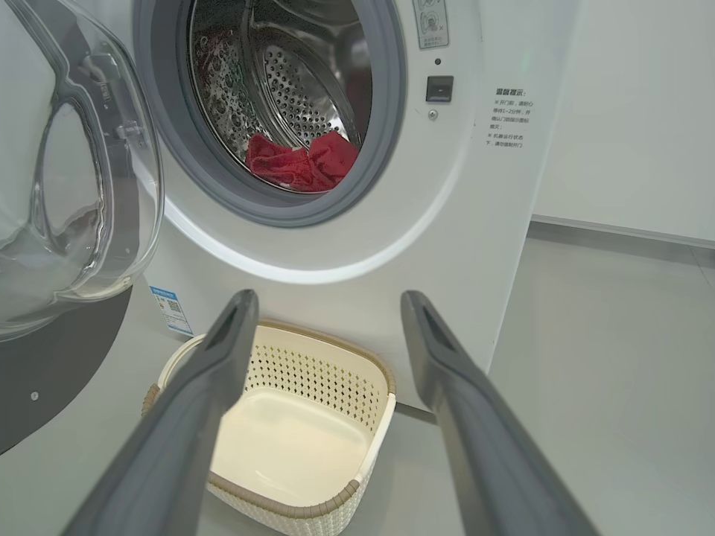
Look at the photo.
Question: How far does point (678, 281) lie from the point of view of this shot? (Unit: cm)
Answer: It's roughly 82.6 cm from the lens.

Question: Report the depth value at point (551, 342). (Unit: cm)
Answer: Roughly 68.7 cm from the viewpoint.

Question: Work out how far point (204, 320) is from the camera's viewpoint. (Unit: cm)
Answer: Somewhere near 59.4 cm.

